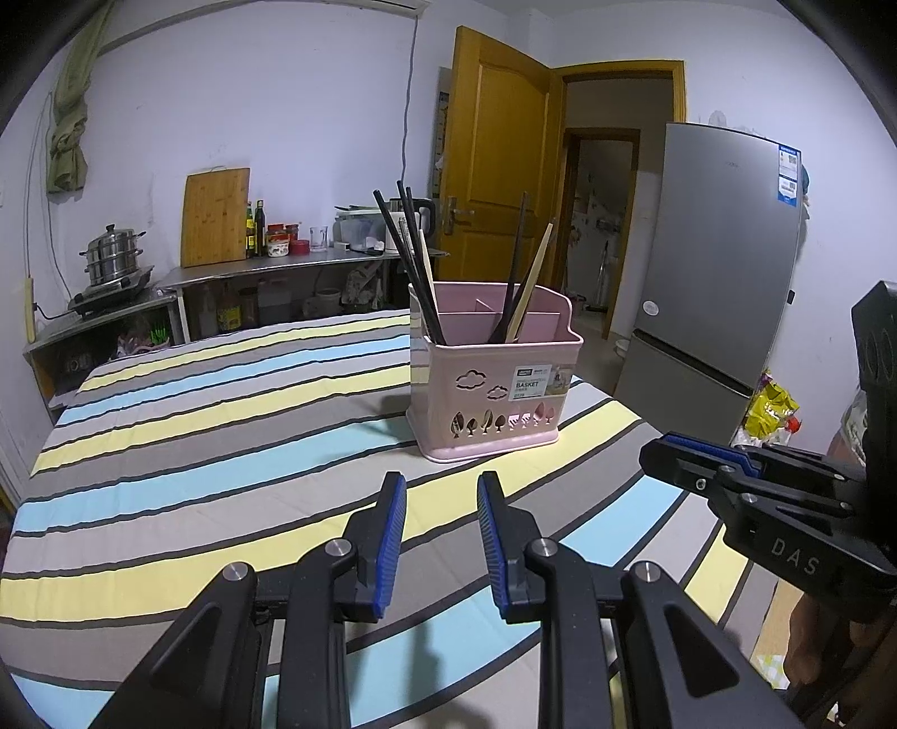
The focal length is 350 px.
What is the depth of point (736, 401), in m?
0.762
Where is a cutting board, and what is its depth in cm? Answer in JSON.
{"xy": [213, 229], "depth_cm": 113.1}
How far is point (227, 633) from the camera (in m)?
0.045
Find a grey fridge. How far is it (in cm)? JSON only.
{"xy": [724, 252], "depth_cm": 69.5}
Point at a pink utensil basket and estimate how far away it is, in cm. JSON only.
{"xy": [481, 398], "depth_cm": 28.9}
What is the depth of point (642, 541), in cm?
22.7
